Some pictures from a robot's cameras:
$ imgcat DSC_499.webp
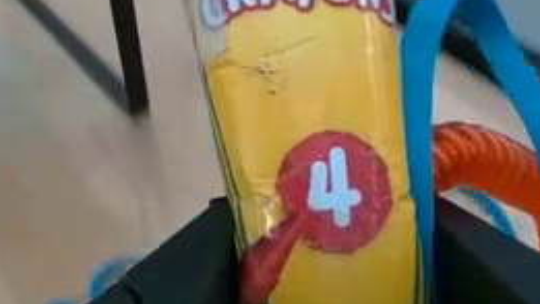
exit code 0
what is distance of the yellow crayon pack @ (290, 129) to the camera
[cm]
Judging by eye, the yellow crayon pack @ (290, 129) is 9 centimeters from the camera.

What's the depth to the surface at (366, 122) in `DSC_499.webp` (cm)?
Judging by eye, the surface at (366, 122) in `DSC_499.webp` is 9 centimeters from the camera.

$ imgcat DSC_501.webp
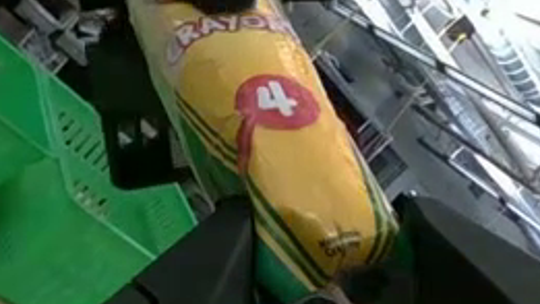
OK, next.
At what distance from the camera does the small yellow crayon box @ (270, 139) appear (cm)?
Along the camera's viewing axis, the small yellow crayon box @ (270, 139) is 12 centimeters out.

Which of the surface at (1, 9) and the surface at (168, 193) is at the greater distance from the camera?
Between the surface at (1, 9) and the surface at (168, 193), the object deeper in the scene is the surface at (1, 9).

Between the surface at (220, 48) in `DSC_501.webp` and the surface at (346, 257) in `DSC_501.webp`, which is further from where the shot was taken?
Of the surface at (346, 257) in `DSC_501.webp` and the surface at (220, 48) in `DSC_501.webp`, the one with the larger depth is the surface at (220, 48) in `DSC_501.webp`.

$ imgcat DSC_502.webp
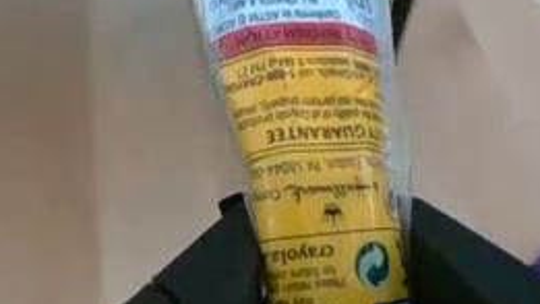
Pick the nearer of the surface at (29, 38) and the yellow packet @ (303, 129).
Checking the surface at (29, 38) against the yellow packet @ (303, 129), the one with less depth is the yellow packet @ (303, 129).

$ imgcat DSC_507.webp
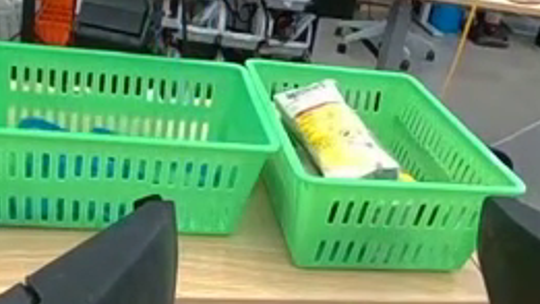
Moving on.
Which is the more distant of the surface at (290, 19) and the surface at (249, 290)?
Comparing the surface at (290, 19) with the surface at (249, 290), the object at greater depth is the surface at (290, 19).

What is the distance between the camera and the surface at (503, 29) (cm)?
The surface at (503, 29) appears at a camera distance of 475 centimeters.

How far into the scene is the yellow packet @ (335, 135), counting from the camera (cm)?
The yellow packet @ (335, 135) is at a depth of 34 centimeters.

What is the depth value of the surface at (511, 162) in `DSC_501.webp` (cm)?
The surface at (511, 162) in `DSC_501.webp` has a depth from the camera of 511 centimeters.

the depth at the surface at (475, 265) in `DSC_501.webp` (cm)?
From the lens, the surface at (475, 265) in `DSC_501.webp` is about 8 centimeters away.

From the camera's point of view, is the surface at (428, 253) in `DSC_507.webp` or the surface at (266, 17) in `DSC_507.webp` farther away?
Seen from the camera, of the surface at (266, 17) in `DSC_507.webp` and the surface at (428, 253) in `DSC_507.webp` the further one is the surface at (266, 17) in `DSC_507.webp`.

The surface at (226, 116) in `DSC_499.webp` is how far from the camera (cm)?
Along the camera's viewing axis, the surface at (226, 116) in `DSC_499.webp` is 9 centimeters out.

